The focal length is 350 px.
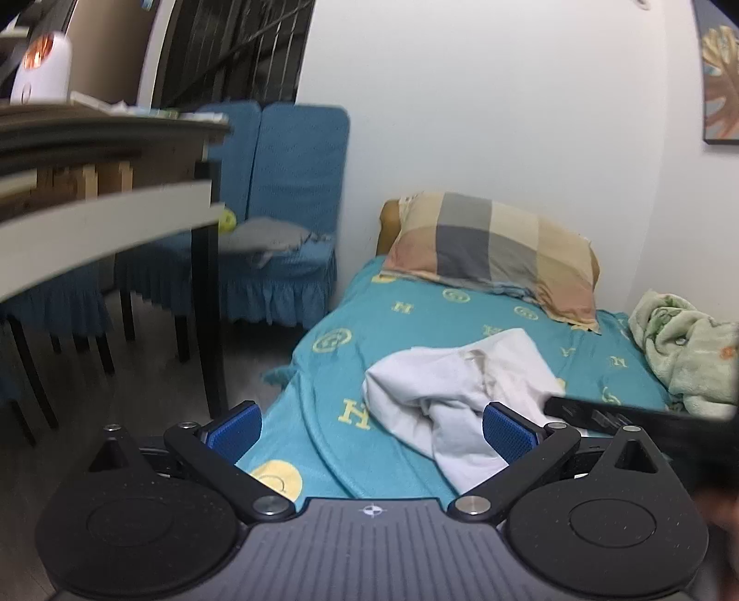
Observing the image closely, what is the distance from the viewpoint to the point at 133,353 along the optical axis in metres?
1.098

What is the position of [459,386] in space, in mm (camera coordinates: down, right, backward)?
(72, 99, -381)

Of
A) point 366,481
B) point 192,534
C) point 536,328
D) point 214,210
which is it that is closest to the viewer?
point 192,534

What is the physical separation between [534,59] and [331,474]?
4.901 ft

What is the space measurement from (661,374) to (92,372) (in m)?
1.760

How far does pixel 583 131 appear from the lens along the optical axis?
3.331 ft

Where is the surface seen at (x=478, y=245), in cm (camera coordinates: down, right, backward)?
(-24.0, 32.5, -101.3)

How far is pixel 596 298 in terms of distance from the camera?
4.111ft

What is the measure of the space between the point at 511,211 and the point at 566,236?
0.749 ft

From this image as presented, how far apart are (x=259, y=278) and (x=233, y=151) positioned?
60.1 cm

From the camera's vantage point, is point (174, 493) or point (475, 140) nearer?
point (174, 493)

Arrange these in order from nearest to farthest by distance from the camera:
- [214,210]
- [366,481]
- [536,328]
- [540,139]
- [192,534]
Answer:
[192,534] < [366,481] < [214,210] < [536,328] < [540,139]

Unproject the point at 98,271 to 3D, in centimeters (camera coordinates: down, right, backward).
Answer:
(-16.2, -85.0, -81.0)

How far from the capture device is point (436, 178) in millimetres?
1212

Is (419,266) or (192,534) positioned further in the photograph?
(419,266)

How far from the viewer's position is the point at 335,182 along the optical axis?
1260mm

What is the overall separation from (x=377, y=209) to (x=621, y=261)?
106.9 cm

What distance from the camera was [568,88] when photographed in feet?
3.141

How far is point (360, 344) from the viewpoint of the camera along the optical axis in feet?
1.981

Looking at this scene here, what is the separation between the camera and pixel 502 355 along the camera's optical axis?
48.9 centimetres

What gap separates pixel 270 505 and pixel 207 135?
2.414 feet

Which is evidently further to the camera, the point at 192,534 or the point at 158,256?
the point at 158,256

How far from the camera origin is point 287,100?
3.991 feet
